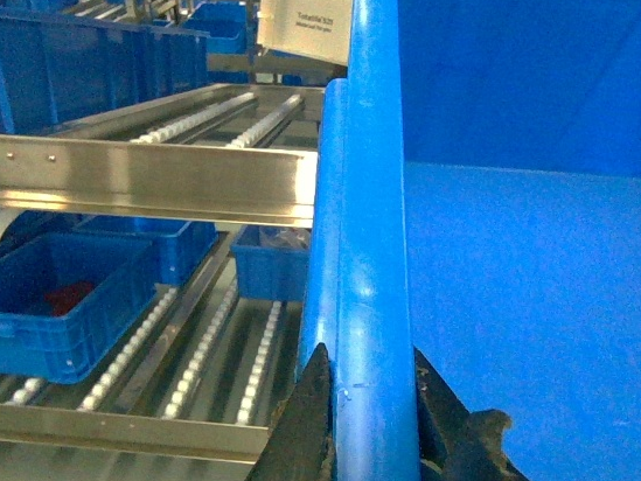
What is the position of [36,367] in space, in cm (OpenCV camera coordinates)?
(-62.9, 28.2, 104.2)

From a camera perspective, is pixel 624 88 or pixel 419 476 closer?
pixel 419 476

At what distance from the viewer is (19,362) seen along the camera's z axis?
1043mm

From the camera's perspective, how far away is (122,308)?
1.191 m

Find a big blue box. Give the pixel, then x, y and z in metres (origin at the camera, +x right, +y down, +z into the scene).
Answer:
(47, 61), at (-0.403, -0.265, 0.710)

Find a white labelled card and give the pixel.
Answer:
(305,15)

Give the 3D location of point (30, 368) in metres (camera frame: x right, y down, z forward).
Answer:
(-0.645, 0.286, 1.047)

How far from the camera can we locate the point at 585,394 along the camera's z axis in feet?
0.801

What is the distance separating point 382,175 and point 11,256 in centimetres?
139.5

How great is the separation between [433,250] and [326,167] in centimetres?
17.2

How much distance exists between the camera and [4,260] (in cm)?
121.7

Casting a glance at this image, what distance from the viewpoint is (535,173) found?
31.9cm

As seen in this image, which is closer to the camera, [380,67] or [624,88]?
[380,67]

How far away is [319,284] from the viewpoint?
0.101m

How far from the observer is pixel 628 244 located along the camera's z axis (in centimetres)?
29.1

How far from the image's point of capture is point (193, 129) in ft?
3.100

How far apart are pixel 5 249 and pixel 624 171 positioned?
4.776 feet

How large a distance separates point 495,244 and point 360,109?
0.194 metres
